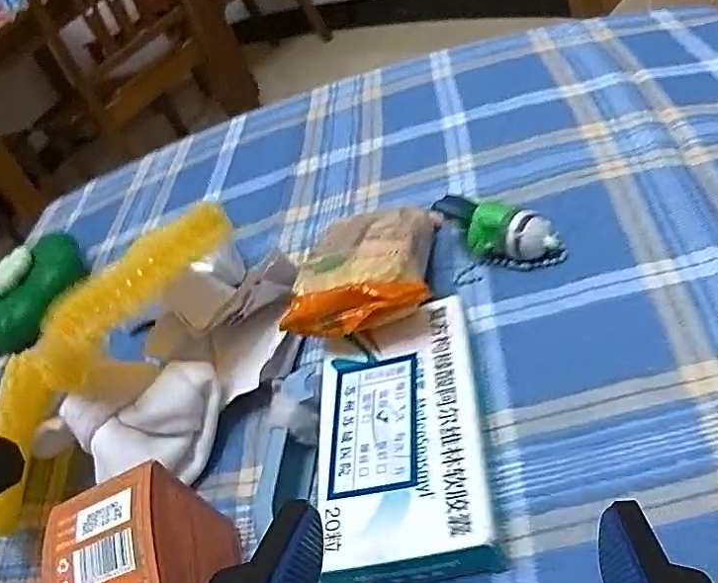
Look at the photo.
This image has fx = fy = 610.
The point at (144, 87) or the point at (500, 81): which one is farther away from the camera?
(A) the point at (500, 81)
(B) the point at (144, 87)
(B) the point at (144, 87)
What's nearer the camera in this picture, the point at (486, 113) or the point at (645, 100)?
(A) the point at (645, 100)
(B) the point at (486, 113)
(A) the point at (645, 100)
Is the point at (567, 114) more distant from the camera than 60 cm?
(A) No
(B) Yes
(A) No
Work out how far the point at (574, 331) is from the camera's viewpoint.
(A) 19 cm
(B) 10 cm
(A) 19 cm
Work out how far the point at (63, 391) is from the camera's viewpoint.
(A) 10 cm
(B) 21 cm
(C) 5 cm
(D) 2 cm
(B) 21 cm
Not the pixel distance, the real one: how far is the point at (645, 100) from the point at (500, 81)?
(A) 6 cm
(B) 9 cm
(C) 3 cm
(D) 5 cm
(B) 9 cm
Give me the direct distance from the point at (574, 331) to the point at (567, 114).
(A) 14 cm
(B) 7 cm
(A) 14 cm
